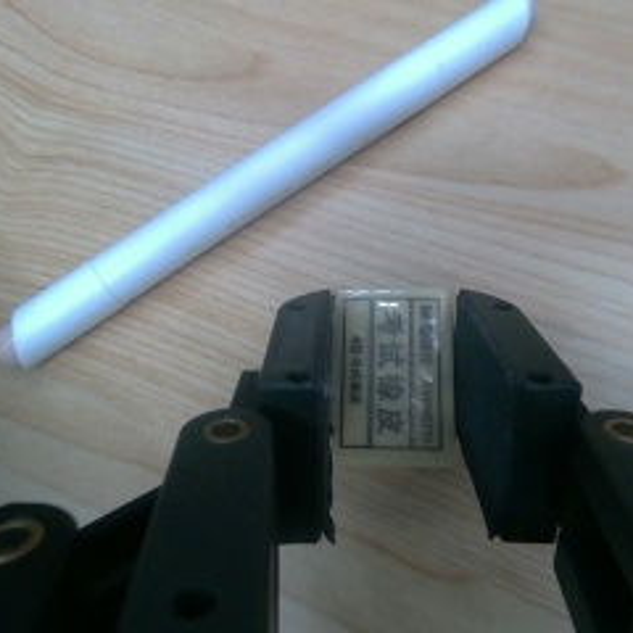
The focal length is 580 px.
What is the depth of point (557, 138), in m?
0.135
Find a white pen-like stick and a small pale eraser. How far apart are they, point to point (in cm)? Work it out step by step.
White pen-like stick: at (109, 280), depth ≈ 12.6 cm
Small pale eraser: at (394, 323), depth ≈ 9.2 cm
Gap across the image ≈ 6.0 cm
Depth gap = 12.6 - 9.2 = 3.4 cm
Distance = √(gap across the image² + depth gap²) = √(6.0² + 3.4²) = 6.9 cm
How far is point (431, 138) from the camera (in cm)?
13.9
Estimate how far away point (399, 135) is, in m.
0.140
